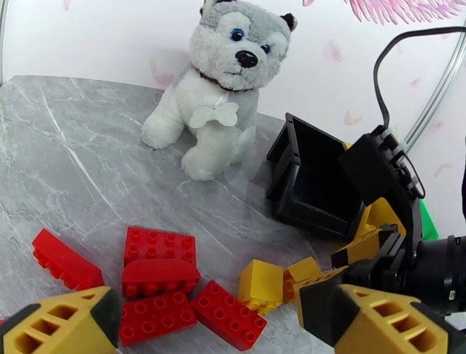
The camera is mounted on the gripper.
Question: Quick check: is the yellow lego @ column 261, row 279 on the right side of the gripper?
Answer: yes

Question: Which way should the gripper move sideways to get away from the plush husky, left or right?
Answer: left

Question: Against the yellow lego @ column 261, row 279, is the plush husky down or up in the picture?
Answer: up

